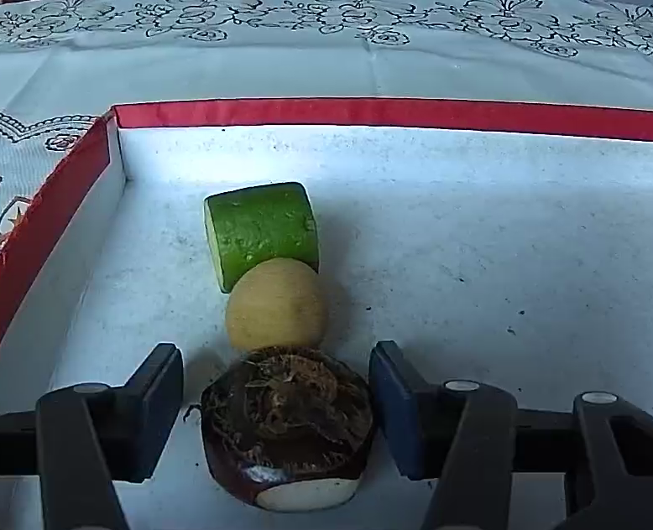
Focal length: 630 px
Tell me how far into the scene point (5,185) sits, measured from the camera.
24.9 centimeters.
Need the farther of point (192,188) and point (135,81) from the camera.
Point (135,81).
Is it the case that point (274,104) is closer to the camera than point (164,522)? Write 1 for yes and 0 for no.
0
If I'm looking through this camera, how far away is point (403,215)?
23.3 centimeters.
